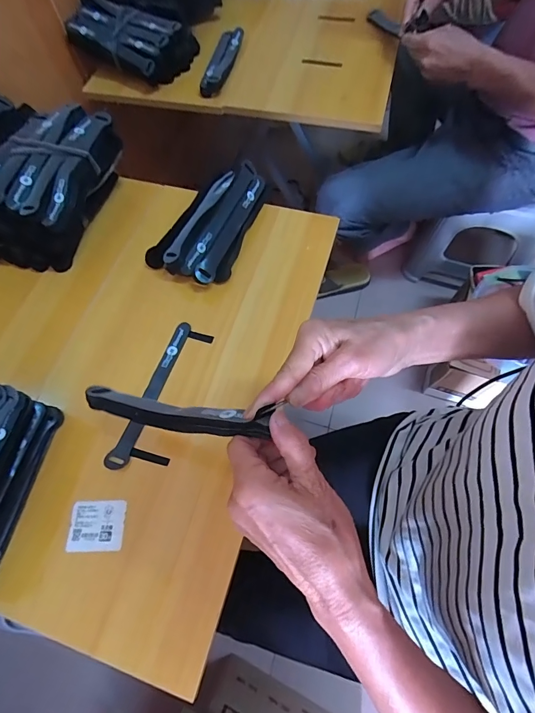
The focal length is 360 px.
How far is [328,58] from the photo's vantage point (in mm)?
717

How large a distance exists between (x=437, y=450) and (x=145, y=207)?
23.12 inches

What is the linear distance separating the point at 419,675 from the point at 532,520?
0.368 feet

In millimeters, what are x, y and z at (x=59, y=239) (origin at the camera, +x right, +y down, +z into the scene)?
(-275, -155, 478)

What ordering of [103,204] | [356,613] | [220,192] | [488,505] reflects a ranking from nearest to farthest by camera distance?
1. [356,613]
2. [488,505]
3. [220,192]
4. [103,204]

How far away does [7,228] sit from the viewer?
0.468m

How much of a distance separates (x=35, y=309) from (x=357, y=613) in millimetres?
688

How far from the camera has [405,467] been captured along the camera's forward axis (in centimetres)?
41.4

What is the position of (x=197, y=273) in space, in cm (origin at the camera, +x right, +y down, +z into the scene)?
(-9.4, -11.1, 48.2)

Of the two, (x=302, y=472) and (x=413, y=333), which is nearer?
(x=302, y=472)

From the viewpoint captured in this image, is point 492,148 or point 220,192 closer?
point 220,192

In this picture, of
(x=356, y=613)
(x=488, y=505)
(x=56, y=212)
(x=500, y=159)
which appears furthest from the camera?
(x=500, y=159)

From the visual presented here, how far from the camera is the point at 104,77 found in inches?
28.97

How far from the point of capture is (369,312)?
105.9 cm

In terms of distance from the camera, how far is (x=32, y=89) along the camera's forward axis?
0.664 m

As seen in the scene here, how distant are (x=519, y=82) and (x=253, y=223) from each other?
505mm

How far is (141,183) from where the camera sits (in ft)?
1.993

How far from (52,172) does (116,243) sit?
0.185 m

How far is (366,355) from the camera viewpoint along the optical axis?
25.7cm

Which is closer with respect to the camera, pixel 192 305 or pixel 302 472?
pixel 302 472

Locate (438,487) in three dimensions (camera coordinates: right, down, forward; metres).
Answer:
(0.150, 0.115, 0.316)

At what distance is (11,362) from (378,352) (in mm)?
664

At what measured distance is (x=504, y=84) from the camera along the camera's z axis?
2.035ft
